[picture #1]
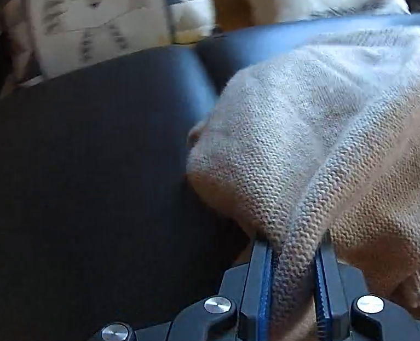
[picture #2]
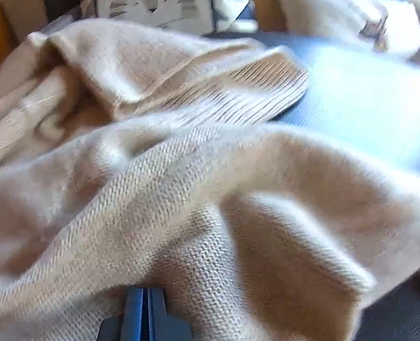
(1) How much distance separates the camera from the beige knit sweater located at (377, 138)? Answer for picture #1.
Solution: 11.3 cm.
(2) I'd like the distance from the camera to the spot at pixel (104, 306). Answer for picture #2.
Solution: 9.2 cm.
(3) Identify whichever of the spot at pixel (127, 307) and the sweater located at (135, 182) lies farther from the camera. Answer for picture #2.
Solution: The sweater located at (135, 182).
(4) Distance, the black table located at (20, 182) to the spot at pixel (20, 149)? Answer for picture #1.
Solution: 4.9 cm.
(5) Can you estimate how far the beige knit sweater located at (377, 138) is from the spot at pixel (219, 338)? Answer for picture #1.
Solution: 8.9 cm.
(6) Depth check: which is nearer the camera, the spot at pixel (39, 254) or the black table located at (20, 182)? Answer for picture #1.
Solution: The spot at pixel (39, 254).
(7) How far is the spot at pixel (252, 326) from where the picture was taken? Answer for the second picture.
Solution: 9.3 cm.
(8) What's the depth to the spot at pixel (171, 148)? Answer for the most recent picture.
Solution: 12.3 cm.
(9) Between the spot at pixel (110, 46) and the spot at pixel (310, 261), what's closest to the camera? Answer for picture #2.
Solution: The spot at pixel (310, 261).
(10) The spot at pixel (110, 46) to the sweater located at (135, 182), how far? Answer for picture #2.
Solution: 12.6 cm.
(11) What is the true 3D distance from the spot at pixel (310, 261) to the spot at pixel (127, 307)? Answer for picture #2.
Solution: 7.1 cm.
